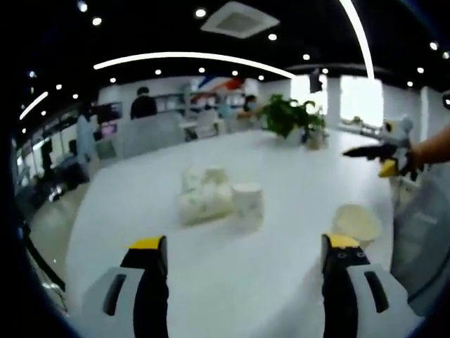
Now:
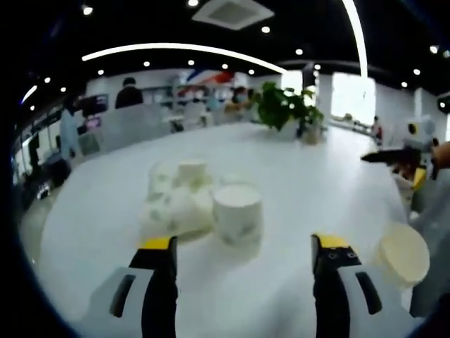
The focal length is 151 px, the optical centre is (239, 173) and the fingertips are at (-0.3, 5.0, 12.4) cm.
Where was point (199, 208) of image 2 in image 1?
[221, 197]
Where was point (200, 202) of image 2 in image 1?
[221, 192]
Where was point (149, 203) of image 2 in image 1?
[184, 194]
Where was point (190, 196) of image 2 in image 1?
[215, 189]
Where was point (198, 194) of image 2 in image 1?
[220, 187]
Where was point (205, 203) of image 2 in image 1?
[226, 193]
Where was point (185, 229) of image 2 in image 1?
[211, 212]
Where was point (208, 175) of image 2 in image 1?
[226, 175]
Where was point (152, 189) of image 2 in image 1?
[186, 185]
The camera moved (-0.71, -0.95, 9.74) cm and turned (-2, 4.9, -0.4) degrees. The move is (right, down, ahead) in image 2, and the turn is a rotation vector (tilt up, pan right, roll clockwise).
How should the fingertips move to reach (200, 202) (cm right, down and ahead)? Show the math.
Match in image 1: (221, 192)
Lens distortion: too large to triangulate
Estimated depth ≈ 18.7 cm
Right of the camera ≈ -5.2 cm
Down from the camera ≈ 3.8 cm
From the fingertips = (right, down, depth) - fingertips = (-5.2, 3.8, 18.7) - (-0.3, 5.0, 12.4) = (-4.9, -1.2, 6.3) cm
If I closed now, would that point be between the fingertips? no
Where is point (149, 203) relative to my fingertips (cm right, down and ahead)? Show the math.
Match in image 1: (184, 194)
Lens distortion: too large to triangulate
Estimated depth ≈ 18.7 cm
Right of the camera ≈ -13.2 cm
Down from the camera ≈ 4.4 cm
From the fingertips = (right, down, depth) - fingertips = (-13.2, 4.4, 18.7) - (-0.3, 5.0, 12.4) = (-12.9, -0.6, 6.3) cm
If I closed now, would that point be between the fingertips? no
